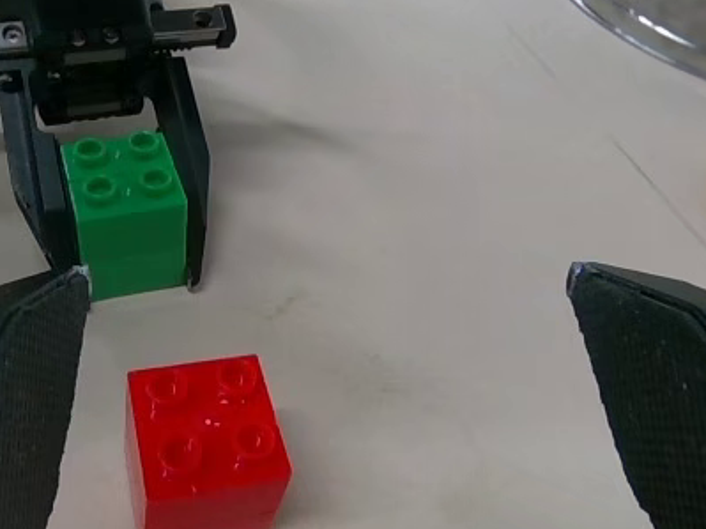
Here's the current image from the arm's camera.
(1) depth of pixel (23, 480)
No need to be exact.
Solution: 7 cm.
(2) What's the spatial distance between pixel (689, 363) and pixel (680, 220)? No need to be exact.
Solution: 26 cm.
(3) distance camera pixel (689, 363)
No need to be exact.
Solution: 8 cm.
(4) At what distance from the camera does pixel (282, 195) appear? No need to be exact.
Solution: 26 cm.
